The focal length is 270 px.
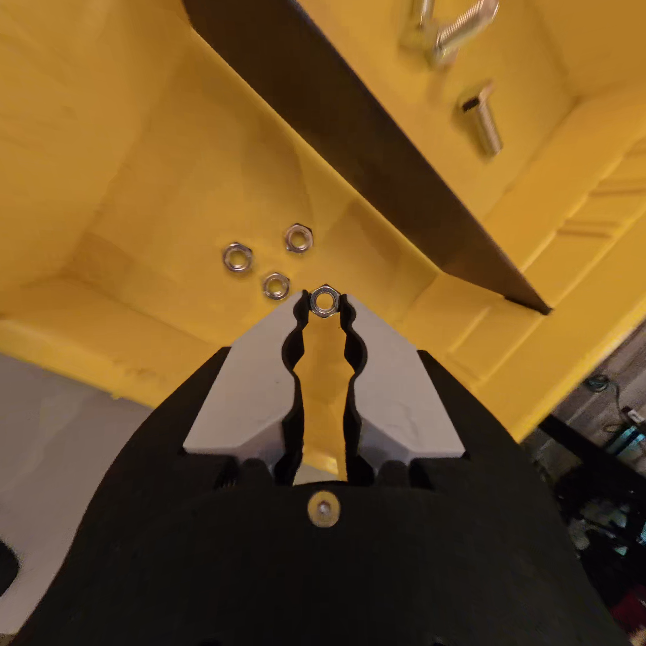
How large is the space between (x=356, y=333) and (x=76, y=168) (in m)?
0.13

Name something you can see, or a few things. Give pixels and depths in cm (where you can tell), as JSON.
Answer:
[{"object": "dark divider", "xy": [367, 153], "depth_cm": 11.2}, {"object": "steel nut", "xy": [324, 301]}, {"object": "yellow bin", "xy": [105, 146], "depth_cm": 11.5}]

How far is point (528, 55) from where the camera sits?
0.16 meters

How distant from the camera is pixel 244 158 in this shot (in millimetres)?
143

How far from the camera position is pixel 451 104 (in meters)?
0.16

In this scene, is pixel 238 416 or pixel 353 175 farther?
pixel 353 175

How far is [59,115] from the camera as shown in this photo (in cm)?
8.9

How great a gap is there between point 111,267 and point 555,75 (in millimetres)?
282

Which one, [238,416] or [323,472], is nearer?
[238,416]

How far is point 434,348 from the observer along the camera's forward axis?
0.549ft

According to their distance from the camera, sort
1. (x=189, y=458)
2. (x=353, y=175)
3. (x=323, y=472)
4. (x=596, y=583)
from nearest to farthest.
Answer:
(x=189, y=458) < (x=353, y=175) < (x=323, y=472) < (x=596, y=583)

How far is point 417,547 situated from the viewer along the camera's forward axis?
0.148ft

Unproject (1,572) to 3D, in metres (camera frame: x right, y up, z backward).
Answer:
(-0.227, -0.176, -0.191)

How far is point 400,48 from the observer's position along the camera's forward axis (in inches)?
5.62

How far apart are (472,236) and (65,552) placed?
35.1 centimetres

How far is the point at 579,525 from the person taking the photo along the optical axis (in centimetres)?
194.6

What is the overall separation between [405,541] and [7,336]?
15.2 centimetres

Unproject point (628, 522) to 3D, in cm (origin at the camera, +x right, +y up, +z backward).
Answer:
(207.1, -134.8, -183.6)
